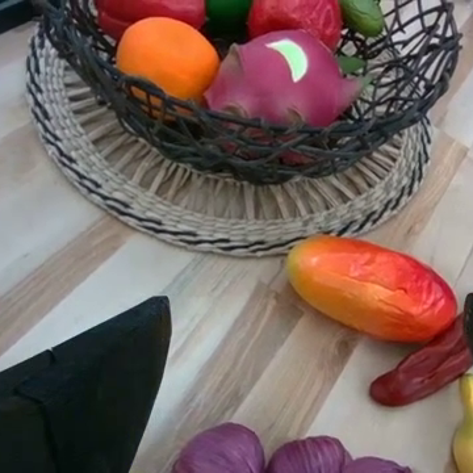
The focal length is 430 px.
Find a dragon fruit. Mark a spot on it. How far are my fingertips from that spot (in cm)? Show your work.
Where the fingertips would meet: pixel (318, 315), depth ≈ 11.0 cm
Dragon fruit: pixel (287, 76), depth ≈ 27.7 cm
Ahead = object depth − fingertip depth = 27.7 − 11.0 = 16.7 cm
Right of the fingertips ≈ -0.5 cm
Down from the fingertips ≈ -12.6 cm
Distance = √(ahead² + right² + down²) = √(16.7² + (-0.5)² + (-12.6)²) = 20.9 cm
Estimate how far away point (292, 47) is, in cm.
28.5
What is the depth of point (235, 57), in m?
0.284
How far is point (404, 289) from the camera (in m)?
0.269
